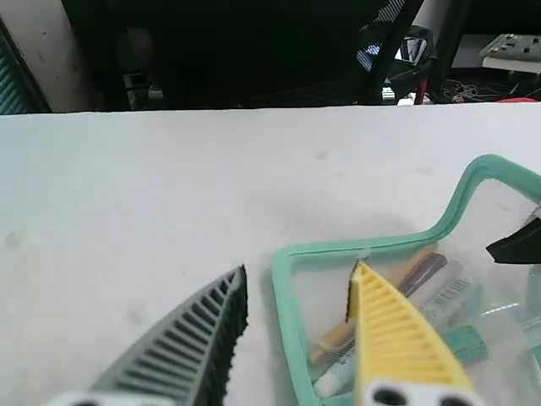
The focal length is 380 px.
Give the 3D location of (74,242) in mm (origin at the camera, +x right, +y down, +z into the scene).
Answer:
(-150, 31, 295)

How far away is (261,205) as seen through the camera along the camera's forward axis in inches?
12.91

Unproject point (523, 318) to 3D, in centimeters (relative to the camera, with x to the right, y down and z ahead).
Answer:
(16.7, 7.7, 25.2)

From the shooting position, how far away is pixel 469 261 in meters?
0.29

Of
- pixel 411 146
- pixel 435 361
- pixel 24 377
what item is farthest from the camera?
pixel 411 146

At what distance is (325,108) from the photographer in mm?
455

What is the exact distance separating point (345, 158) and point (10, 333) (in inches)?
11.96

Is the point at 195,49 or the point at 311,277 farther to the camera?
the point at 195,49

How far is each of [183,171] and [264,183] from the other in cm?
7.8

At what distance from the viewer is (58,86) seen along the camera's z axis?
1.19 metres

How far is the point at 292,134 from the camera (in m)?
0.41

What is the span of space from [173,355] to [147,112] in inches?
15.53

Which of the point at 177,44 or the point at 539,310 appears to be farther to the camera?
the point at 177,44

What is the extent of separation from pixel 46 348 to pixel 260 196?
189 millimetres

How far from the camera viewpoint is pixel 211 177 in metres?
0.35

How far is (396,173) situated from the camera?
14.33 inches

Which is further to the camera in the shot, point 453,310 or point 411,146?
point 411,146

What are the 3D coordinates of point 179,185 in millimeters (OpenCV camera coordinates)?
(-82, -15, 345)

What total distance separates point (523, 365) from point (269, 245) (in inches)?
7.06

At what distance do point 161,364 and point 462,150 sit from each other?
15.51 inches

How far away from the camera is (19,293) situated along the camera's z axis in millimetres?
261

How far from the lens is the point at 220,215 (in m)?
0.32

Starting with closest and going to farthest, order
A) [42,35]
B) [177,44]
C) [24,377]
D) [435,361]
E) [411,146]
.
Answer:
[435,361]
[24,377]
[411,146]
[177,44]
[42,35]
